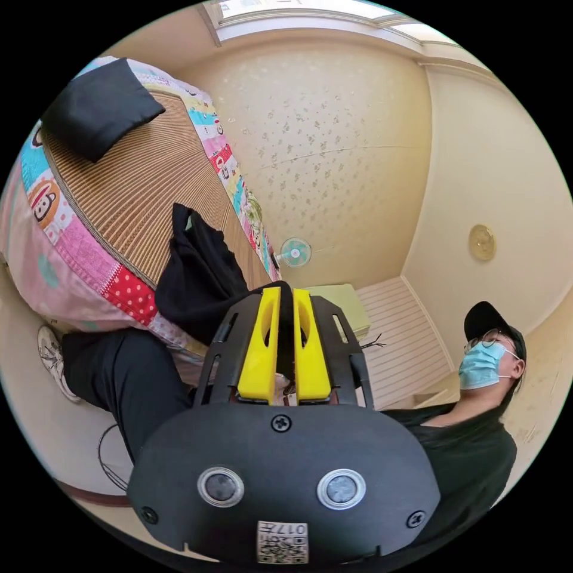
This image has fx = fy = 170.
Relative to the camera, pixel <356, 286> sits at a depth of 285 cm.
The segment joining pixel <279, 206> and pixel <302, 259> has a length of 63 cm.
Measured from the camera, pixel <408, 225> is 192 cm away.
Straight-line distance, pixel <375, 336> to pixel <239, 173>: 280 cm.
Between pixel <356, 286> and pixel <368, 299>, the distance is 33 cm.
